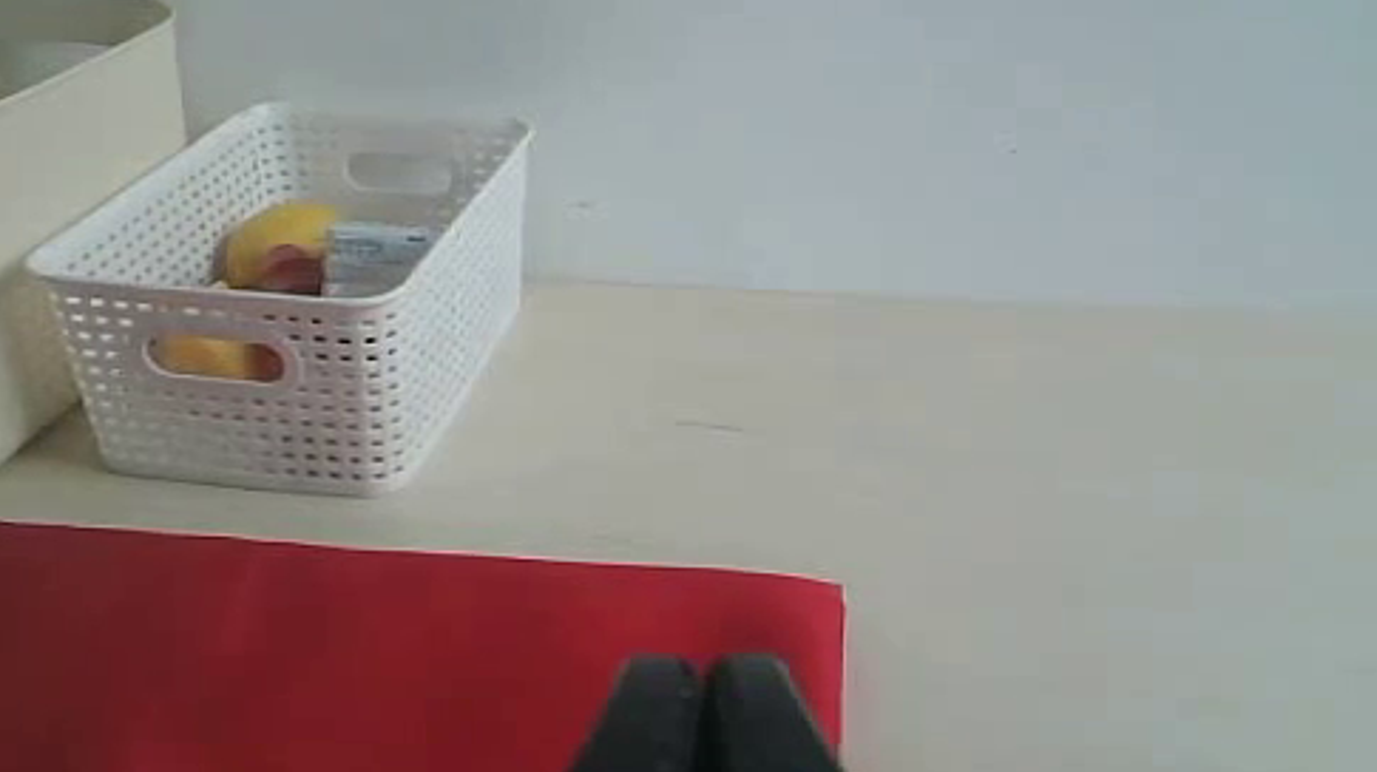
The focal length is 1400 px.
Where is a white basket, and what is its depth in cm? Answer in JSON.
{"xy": [379, 370], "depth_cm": 51.7}
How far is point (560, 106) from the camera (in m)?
0.680
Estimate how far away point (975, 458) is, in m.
0.576
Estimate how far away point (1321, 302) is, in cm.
68.4
